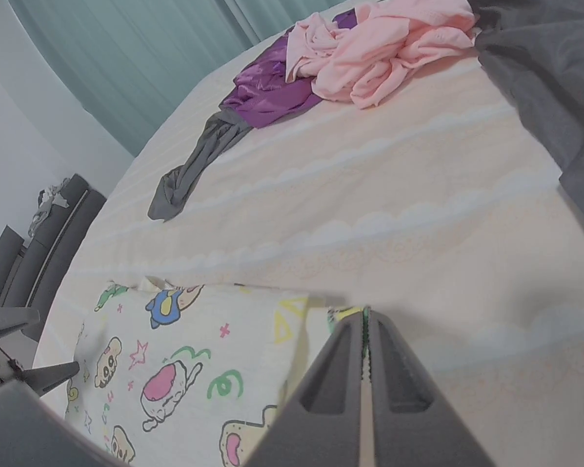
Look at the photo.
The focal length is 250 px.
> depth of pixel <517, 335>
3 in.
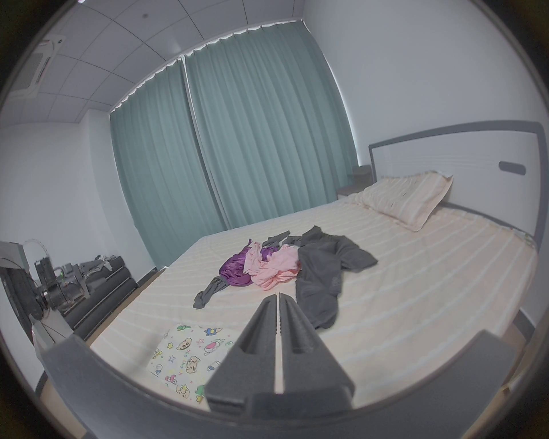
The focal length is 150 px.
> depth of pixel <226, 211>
69 in.
